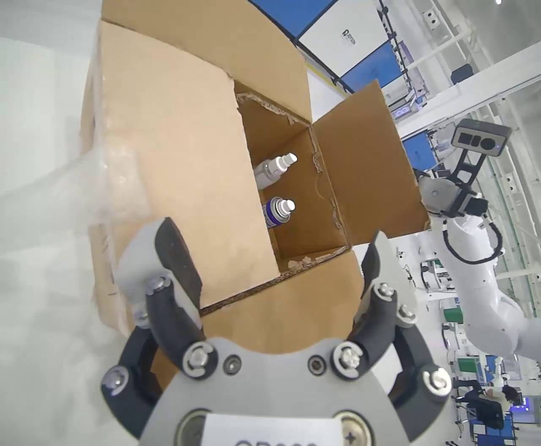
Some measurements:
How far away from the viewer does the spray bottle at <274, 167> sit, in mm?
318 millimetres
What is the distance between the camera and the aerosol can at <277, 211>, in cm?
30.7 centimetres
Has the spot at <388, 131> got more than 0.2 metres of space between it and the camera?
yes
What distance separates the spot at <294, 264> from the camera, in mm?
242 millimetres
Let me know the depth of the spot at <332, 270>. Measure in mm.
269 millimetres
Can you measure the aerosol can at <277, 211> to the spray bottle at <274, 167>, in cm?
7.2 centimetres
